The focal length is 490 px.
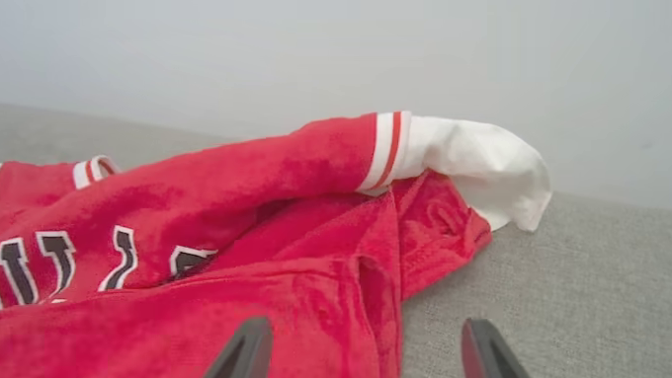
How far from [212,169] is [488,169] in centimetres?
12.6

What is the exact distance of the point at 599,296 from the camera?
0.22 meters

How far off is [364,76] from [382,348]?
303mm

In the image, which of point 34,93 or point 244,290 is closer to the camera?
point 244,290

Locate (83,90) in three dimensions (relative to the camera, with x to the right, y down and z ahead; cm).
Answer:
(-28.9, -11.2, 58.7)

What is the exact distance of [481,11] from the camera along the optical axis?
1.240 ft

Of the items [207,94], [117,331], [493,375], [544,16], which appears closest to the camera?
[493,375]

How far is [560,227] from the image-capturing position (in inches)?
10.29

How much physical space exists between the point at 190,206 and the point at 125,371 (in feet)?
0.23

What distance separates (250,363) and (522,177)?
0.19 m

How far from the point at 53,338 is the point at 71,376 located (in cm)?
1.7

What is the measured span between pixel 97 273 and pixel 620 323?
232mm

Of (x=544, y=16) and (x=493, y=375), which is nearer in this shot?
(x=493, y=375)

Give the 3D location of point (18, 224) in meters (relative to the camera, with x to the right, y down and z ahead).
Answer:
(-0.142, 0.016, 0.222)

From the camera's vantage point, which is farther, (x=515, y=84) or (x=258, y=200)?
(x=515, y=84)

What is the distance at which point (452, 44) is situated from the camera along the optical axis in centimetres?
40.0

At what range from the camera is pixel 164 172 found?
216 millimetres

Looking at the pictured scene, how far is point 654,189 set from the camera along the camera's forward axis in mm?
402

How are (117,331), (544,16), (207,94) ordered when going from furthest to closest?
(207,94) > (544,16) > (117,331)

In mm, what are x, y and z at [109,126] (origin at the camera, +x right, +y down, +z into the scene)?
(-179, -48, 400)

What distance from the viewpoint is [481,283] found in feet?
0.76

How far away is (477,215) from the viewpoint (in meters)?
0.25

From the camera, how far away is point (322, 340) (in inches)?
7.14
